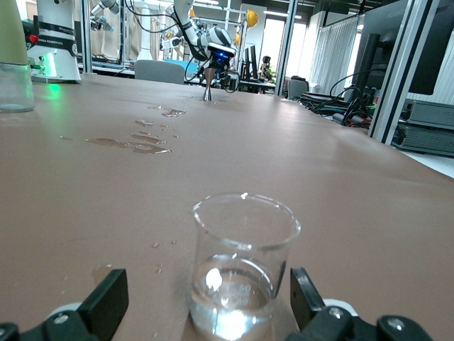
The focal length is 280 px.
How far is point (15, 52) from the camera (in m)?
0.482
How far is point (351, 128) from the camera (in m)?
0.836
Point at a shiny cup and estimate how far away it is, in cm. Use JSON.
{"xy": [246, 231], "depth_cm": 22.8}
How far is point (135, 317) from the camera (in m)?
0.139
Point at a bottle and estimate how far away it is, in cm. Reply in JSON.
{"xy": [16, 89], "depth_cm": 50.1}
